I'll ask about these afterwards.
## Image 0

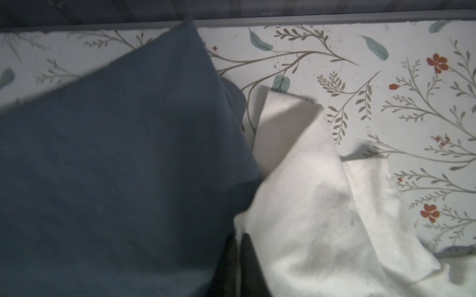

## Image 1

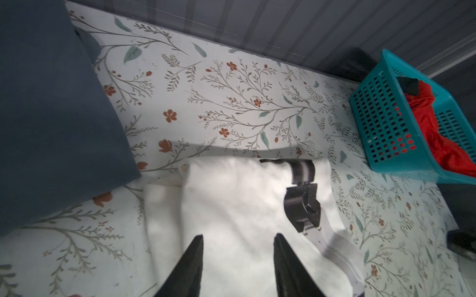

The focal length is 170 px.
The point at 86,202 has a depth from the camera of 15.3 cm.
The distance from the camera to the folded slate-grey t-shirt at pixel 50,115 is 14.0 cm.
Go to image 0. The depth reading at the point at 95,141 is 10.9 cm.
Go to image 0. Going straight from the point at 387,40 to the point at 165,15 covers 22.0 cm.
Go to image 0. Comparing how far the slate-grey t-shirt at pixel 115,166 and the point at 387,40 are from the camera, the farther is the point at 387,40.
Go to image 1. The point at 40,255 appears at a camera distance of 13.1 cm.
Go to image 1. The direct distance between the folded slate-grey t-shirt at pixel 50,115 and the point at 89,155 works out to 4.3 cm.
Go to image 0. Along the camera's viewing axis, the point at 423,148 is 14.3 cm out.
